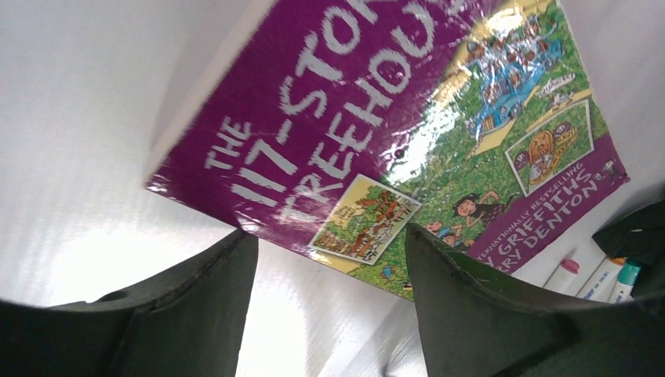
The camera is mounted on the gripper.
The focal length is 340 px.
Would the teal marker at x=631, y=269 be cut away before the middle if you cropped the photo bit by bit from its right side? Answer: yes
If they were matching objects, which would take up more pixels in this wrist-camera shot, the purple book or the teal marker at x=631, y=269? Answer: the purple book
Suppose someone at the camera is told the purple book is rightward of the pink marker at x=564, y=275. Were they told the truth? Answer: no
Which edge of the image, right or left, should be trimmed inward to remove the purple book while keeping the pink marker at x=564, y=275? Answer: left
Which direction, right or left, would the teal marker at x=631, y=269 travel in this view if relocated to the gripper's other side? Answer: left
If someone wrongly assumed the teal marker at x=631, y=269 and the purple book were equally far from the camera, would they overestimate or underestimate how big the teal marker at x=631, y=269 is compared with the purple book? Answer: underestimate
